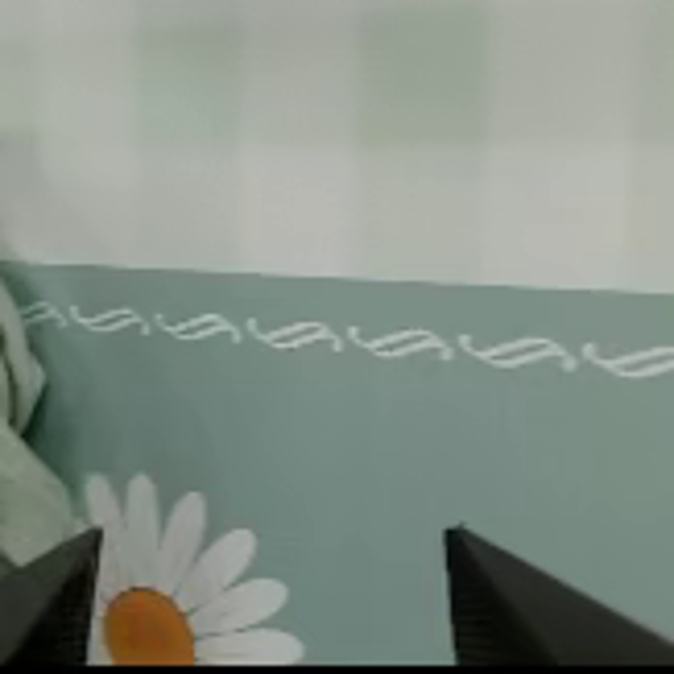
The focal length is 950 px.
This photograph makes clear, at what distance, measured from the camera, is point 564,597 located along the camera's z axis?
15.9 cm

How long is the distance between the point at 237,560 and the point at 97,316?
0.101 metres

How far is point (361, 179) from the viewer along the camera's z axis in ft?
0.977

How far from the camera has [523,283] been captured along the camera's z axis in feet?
0.923

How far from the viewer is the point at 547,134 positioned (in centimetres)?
27.7

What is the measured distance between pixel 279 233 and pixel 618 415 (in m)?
0.118

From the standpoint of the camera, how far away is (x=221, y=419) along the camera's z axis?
1.057 ft

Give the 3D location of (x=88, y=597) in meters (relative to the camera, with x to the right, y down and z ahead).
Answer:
(-0.048, 0.050, 0.178)

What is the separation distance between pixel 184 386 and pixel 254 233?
0.195ft

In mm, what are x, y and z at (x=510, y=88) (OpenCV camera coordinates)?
(50, -71, 280)

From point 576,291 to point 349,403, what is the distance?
0.255ft

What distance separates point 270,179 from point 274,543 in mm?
122

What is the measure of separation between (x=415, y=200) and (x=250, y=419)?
3.59 inches

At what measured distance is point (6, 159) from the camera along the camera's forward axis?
0.348 meters

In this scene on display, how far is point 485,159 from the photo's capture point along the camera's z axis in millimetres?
283

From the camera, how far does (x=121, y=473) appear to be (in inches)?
13.39

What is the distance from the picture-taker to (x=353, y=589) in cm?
30.8

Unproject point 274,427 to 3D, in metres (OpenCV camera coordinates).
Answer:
(-0.021, 0.030, 0.315)
